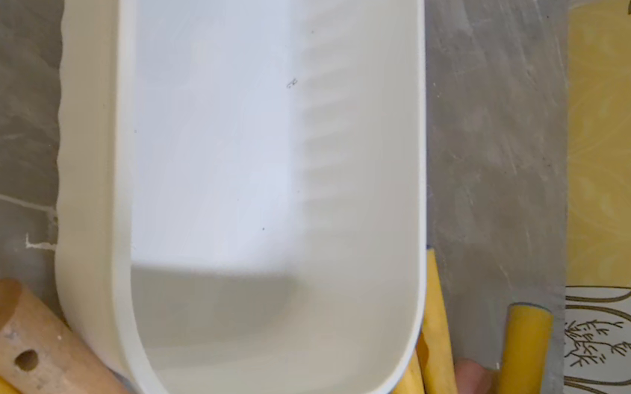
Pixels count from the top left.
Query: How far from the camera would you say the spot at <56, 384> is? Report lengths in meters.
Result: around 0.132m
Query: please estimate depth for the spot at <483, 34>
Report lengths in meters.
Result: around 0.512m
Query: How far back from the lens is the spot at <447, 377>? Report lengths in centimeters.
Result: around 34.5cm
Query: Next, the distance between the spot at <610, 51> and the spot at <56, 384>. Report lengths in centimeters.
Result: around 77.7cm
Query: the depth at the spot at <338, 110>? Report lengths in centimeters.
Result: around 27.5cm
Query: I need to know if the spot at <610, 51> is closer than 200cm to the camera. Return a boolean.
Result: true
